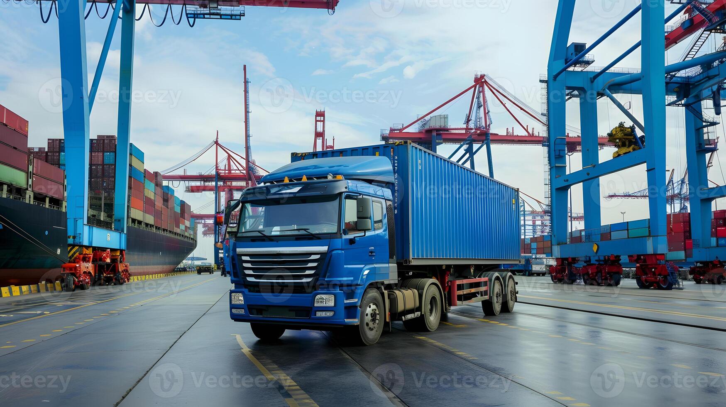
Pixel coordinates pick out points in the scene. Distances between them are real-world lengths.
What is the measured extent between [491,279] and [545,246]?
57.0 m

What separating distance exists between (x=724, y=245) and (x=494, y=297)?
27.6 m

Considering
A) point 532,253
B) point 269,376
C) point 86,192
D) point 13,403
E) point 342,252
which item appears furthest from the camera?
point 532,253

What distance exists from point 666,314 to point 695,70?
2953 centimetres

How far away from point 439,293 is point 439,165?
2.83 meters

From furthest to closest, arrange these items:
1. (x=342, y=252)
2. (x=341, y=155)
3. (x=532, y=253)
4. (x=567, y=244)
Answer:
(x=532, y=253)
(x=567, y=244)
(x=341, y=155)
(x=342, y=252)

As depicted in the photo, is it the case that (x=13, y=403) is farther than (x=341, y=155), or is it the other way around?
(x=341, y=155)

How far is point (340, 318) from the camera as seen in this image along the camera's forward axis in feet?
27.5

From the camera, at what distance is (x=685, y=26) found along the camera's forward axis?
34750 mm

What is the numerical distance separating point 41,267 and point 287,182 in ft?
74.9

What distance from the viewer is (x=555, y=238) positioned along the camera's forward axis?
1532 inches

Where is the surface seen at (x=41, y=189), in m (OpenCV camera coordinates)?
(-16.83, -0.73, 28.50)

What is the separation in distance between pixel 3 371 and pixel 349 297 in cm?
485

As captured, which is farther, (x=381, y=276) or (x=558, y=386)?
(x=381, y=276)

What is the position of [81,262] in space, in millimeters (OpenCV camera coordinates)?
(-14741, 3103, 28547)

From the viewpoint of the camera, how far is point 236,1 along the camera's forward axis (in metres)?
30.2

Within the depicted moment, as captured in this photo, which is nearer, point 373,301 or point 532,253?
point 373,301

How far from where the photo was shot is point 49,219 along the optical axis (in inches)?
1076

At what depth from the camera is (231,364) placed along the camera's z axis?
769cm

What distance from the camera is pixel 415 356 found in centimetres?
839

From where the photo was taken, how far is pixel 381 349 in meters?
9.13

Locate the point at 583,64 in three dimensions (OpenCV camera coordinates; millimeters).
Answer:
(15084, -9548, 37312)
